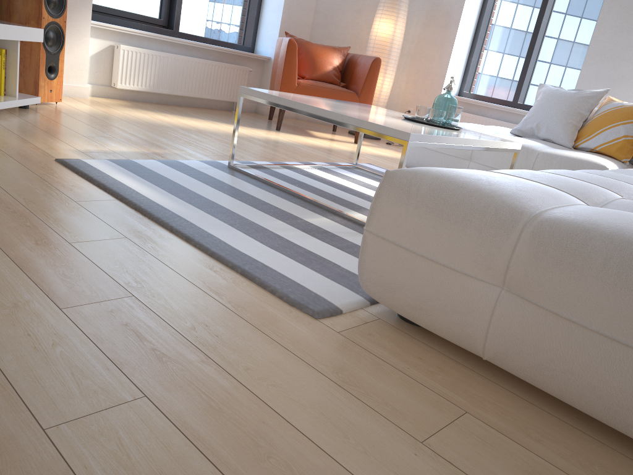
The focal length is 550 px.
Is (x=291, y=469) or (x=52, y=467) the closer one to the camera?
(x=52, y=467)

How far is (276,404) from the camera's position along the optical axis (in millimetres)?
1055

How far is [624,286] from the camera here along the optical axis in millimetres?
1074

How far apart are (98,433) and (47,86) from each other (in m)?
3.44

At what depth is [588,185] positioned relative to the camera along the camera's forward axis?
1.77 meters

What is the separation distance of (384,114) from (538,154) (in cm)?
102

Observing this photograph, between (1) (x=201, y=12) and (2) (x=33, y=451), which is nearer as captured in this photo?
(2) (x=33, y=451)

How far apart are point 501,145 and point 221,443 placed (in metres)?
2.31

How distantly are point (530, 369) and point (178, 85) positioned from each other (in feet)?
14.9

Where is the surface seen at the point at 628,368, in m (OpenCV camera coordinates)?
(0.61, 0.26, 1.08)

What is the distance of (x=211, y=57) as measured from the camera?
210 inches

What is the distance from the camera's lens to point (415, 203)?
1377 mm

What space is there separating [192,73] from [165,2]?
701mm

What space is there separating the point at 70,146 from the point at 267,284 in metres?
1.72

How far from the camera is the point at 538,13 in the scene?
5427 millimetres

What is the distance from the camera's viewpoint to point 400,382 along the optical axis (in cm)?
123

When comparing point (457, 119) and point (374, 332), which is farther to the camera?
point (457, 119)

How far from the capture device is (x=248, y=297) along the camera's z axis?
4.88 feet

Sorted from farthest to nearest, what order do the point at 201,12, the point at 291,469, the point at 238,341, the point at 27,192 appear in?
the point at 201,12, the point at 27,192, the point at 238,341, the point at 291,469

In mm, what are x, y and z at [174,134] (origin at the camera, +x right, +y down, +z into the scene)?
(-955, -690, 3673)

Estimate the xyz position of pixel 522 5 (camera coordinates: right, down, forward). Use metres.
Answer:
(2.07, -2.33, 5.53)

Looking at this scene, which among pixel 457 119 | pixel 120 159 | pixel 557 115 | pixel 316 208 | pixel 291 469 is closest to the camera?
pixel 291 469

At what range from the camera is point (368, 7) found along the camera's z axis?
5.87 meters
